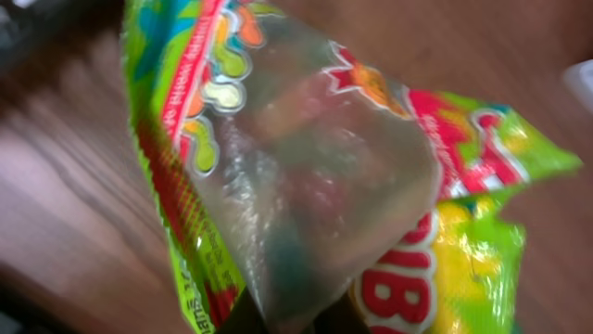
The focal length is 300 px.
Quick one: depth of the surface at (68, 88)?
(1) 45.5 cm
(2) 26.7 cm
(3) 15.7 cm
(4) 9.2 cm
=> 2
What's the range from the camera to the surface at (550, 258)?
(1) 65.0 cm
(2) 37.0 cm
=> 2
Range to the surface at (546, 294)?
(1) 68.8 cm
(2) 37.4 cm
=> 2
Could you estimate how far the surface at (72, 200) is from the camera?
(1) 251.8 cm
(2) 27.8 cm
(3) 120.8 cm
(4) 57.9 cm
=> 2
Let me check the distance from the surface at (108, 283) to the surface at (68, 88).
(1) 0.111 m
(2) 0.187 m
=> 2
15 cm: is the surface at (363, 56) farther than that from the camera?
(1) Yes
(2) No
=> 1
